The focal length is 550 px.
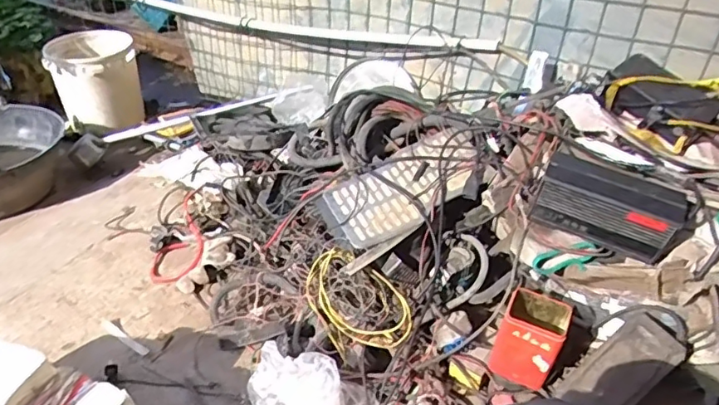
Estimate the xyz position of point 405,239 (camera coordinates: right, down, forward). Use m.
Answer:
(0.078, 0.063, 0.939)

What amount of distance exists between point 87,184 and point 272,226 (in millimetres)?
597

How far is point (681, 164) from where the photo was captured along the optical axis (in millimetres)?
825

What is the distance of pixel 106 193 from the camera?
138.5 centimetres

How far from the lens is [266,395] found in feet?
2.687

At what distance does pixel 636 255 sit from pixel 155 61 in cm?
172.5

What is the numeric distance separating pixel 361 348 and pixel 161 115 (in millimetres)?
1144

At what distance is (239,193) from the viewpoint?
1.249 metres

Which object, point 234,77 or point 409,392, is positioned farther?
point 234,77

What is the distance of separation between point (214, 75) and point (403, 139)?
812 millimetres

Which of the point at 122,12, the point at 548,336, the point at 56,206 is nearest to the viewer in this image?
the point at 548,336

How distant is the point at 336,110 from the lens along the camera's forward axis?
1.125 metres

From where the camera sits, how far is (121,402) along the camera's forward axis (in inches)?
28.23

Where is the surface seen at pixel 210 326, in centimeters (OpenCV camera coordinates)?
(-26.8, 22.3, 99.4)

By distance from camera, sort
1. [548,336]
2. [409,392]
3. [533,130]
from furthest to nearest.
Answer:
[533,130] → [409,392] → [548,336]

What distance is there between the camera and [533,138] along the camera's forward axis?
95.7 cm

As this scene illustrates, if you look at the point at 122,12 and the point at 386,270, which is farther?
the point at 122,12

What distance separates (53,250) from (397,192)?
30.30 inches

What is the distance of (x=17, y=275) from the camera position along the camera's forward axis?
44.48 inches

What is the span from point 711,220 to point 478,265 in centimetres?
35.5

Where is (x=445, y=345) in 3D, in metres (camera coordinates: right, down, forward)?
(0.141, 0.234, 0.905)

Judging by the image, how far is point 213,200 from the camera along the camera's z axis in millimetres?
1231

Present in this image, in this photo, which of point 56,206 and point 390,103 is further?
point 56,206
